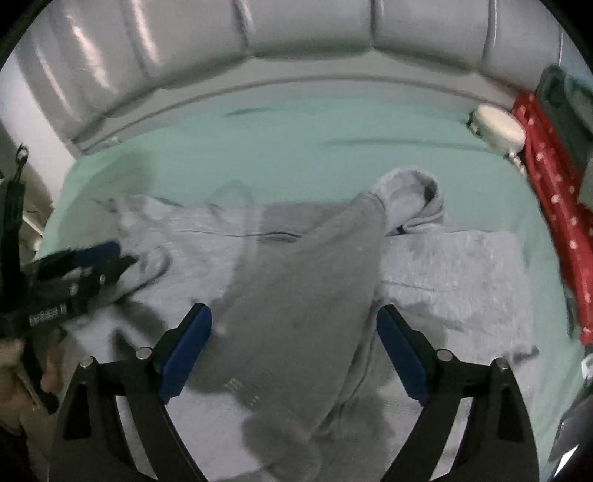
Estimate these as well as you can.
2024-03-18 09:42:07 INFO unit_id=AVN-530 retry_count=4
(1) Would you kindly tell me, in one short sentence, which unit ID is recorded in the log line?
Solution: The unit ID recorded is AVN-530.
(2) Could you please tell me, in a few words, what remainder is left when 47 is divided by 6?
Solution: A remainder of 5
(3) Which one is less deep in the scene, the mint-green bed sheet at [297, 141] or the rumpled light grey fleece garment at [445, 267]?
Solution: It looks like the rumpled light grey fleece garment is nearer.
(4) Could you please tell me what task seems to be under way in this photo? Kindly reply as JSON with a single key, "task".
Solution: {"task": "handling or folding a garment"}
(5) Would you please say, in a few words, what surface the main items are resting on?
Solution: A bed with a green sheet
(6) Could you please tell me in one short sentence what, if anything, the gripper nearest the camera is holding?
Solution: The nearest gripper's jaws are open and do not appear to be holding anything.
